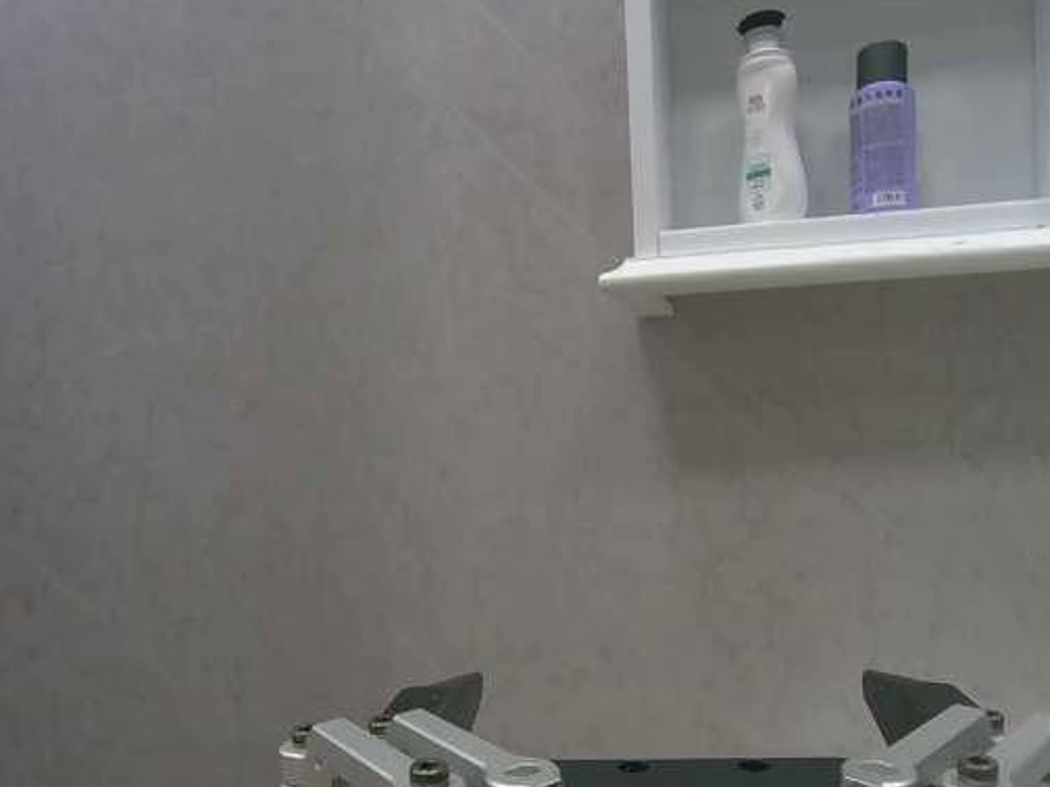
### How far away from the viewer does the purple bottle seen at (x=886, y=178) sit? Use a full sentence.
From the lens, the purple bottle seen at (x=886, y=178) is about 55.2 centimeters away.

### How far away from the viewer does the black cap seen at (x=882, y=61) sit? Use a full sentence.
From the lens, the black cap seen at (x=882, y=61) is about 55.3 centimeters away.

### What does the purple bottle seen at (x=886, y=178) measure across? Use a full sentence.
Measured across, the purple bottle seen at (x=886, y=178) comes to 4.2 centimeters.

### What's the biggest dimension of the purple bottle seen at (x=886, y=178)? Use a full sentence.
Based on the photo, the length of the purple bottle seen at (x=886, y=178) is estimated at 11.5 centimeters.

